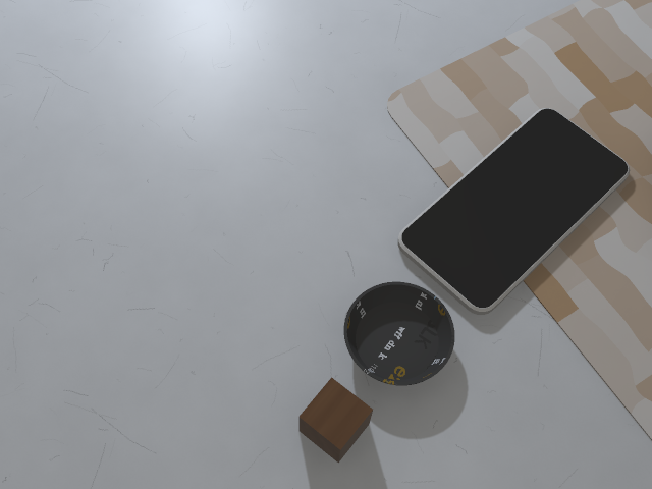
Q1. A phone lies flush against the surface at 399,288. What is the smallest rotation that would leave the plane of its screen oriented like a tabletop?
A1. around 66°

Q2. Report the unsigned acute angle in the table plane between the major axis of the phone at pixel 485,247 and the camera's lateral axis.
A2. around 44°

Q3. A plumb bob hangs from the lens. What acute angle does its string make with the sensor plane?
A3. around 62°

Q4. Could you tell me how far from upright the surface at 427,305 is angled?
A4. around 26°

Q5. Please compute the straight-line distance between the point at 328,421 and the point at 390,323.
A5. around 84 millimeters

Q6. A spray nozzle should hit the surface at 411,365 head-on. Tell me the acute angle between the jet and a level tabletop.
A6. around 90°

